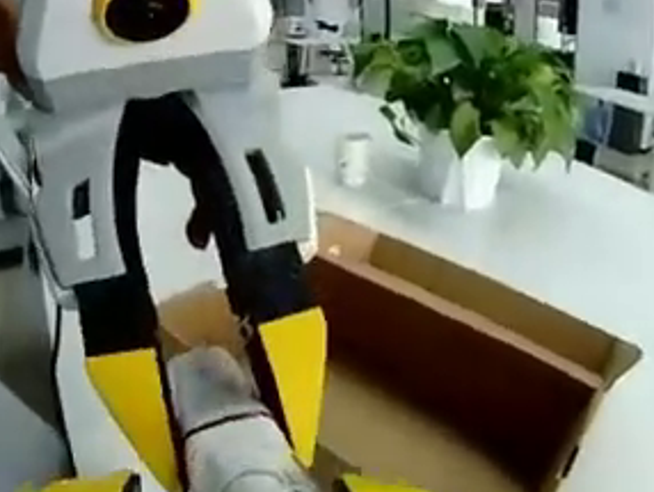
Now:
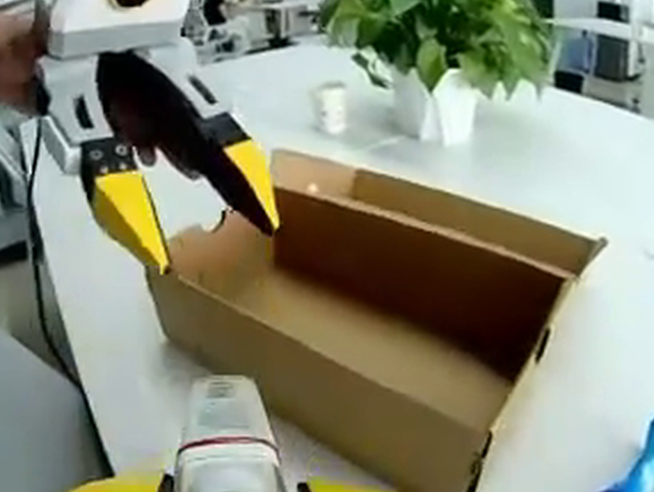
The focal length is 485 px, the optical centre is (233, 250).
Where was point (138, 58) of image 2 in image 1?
[184, 104]
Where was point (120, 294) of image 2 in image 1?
hidden
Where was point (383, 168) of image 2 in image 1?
[404, 234]
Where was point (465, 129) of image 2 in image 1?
[486, 197]
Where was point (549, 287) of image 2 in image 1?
[578, 395]
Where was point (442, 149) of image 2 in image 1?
[462, 216]
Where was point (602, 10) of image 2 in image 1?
[621, 80]
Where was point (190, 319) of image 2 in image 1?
hidden
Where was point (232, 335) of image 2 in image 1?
hidden
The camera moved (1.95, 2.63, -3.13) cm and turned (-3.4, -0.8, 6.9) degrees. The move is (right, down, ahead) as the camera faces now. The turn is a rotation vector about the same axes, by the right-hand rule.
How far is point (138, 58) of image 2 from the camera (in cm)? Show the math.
Same point in image 1: (184, 104)
Lens distortion: too large to triangulate
Depth by eye ≈ 24.8 cm
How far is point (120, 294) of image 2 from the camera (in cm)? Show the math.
Same point in image 1: hidden, so can't triangulate
Depth by eye ≈ 50.1 cm
